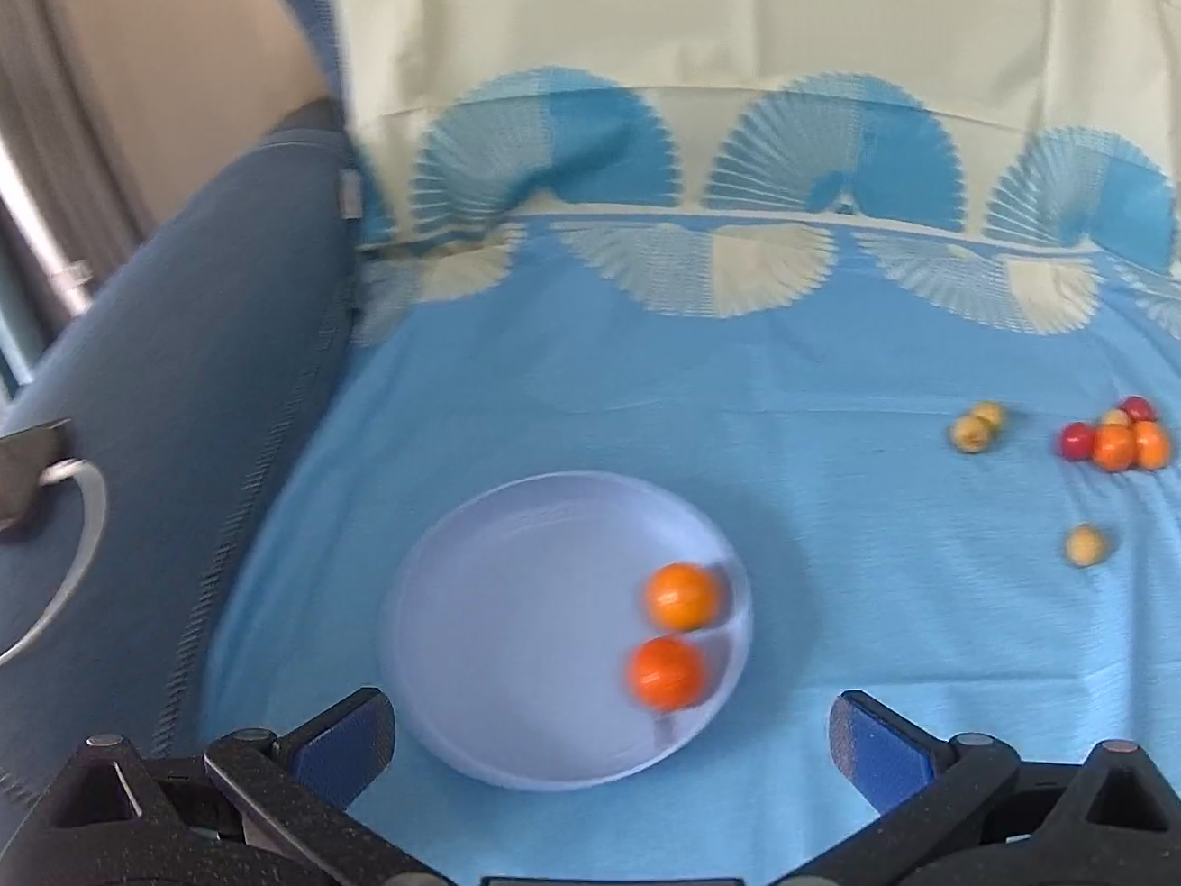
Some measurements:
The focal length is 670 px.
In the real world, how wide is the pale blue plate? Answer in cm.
The width across the pale blue plate works out to 19.7 cm.
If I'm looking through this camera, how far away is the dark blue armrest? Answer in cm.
The dark blue armrest is at a depth of 31.4 cm.
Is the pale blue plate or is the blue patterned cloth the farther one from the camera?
In terms of distance to the camera, between the pale blue plate and the blue patterned cloth the larger belongs to the blue patterned cloth.
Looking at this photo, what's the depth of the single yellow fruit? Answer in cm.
The scene depth at the single yellow fruit is 35.0 cm.
